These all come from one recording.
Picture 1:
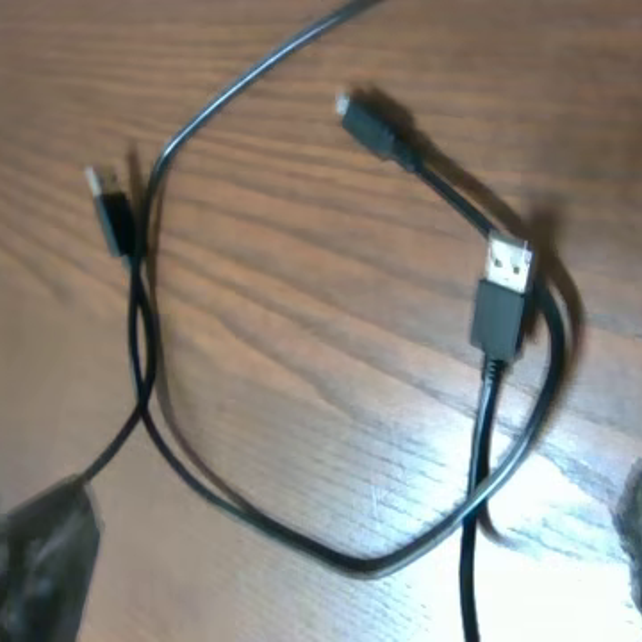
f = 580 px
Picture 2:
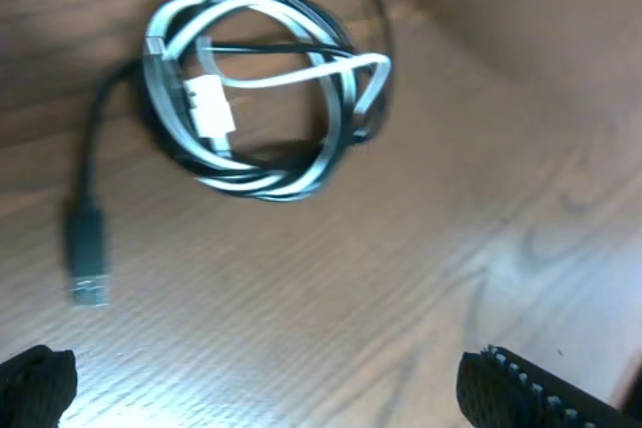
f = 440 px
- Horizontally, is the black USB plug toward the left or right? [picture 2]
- left
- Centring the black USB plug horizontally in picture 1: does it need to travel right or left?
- left
